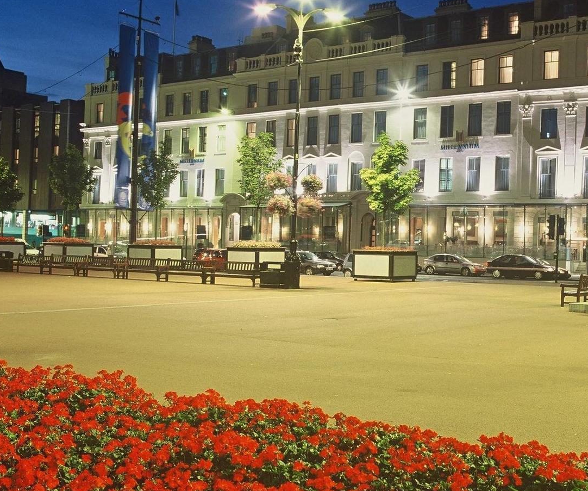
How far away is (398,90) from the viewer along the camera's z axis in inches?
2180

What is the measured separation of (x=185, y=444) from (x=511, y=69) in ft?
162

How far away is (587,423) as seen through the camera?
6868mm

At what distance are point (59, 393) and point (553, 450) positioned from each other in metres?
4.05

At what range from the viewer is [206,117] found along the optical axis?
2650 inches

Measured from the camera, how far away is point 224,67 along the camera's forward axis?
2707 inches

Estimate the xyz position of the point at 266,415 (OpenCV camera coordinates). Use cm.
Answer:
(-20, 129, 594)

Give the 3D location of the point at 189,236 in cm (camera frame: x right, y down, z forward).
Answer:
(-875, -79, 6724)

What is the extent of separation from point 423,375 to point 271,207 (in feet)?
118

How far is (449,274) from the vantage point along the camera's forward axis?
4558cm

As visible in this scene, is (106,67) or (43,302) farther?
(106,67)

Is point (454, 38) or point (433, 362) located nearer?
point (433, 362)

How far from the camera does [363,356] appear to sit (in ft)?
36.3

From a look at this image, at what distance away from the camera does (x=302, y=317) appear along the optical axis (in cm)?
1705

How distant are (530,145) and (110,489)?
48.1 m

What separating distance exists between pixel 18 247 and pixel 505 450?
4486 cm

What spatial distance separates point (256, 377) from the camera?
9.26 meters

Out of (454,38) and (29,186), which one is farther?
(29,186)

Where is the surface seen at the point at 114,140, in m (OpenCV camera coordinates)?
(-16.50, -9.77, 74.71)

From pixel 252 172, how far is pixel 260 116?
299 inches

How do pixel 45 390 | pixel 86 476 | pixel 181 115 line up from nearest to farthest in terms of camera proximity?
pixel 86 476 < pixel 45 390 < pixel 181 115

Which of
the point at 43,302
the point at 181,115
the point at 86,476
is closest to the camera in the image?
the point at 86,476

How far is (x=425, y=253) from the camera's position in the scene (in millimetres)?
53088
